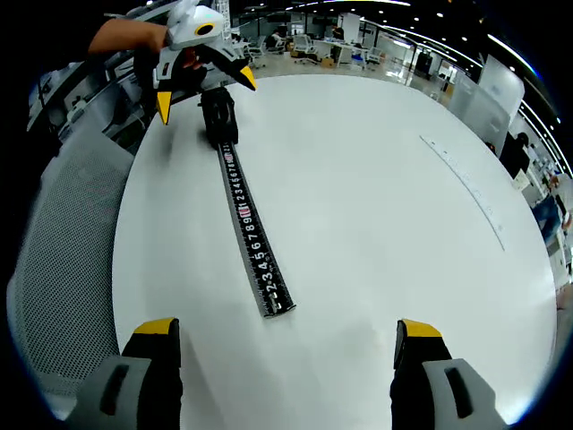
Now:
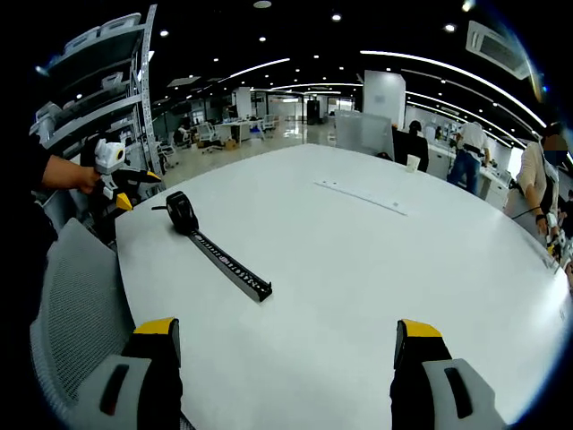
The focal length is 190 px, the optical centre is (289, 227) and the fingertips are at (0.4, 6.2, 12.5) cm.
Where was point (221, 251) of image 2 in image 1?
[247, 194]
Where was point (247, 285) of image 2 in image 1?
[256, 274]
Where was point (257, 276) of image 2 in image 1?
[276, 263]
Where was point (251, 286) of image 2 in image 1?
[259, 276]
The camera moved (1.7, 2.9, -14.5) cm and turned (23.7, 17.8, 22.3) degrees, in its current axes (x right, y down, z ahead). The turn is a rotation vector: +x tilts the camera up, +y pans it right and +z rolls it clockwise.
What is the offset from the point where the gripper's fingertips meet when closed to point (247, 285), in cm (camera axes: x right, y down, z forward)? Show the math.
Match in image 1: (256, 274)
Lens distortion: small
With the camera's turn undone = (256, 274) rotated by (-23.7, -17.8, -22.3) degrees = (221, 411)
Parallax in y = 411 - 285 = 126 px
Pixels from centre = 411 - 227 = 184 px
Depth = (focal length × move down - pixels from centre × move ahead) / parallax = (190 × 2.9 - 184 × (-14.5)) / 126 = (551 - (-2668)) / 126 = 3219 / 126 = 25.5 cm
Right of the camera ≈ -5.9 cm
Down from the camera ≈ 8.1 cm
From the fingertips = (right, down, depth) - fingertips = (-5.9, 8.1, 25.5) - (0.4, 6.2, 12.5) = (-6.3, 1.9, 13.0) cm
Between the fingers? no
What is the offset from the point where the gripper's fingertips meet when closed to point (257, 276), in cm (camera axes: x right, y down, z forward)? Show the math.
Match in image 1: (276, 263)
Lens distortion: small
With the camera's turn undone = (276, 263) rotated by (-23.7, -17.8, -22.3) degrees = (243, 378)
Parallax in y = 378 - 276 = 102 px
Pixels from centre = 378 - 227 = 151 px
Depth = (focal length × move down - pixels from centre × move ahead) / parallax = (190 × 2.9 - 151 × (-14.5)) / 102 = (551 - (-2189.5)) / 102 = 2740.5 / 102 = 26.9 cm
Right of the camera ≈ -4.7 cm
Down from the camera ≈ 7.1 cm
From the fingertips = (right, down, depth) - fingertips = (-4.7, 7.1, 26.9) - (0.4, 6.2, 12.5) = (-5.1, 0.9, 14.4) cm
Between the fingers? no
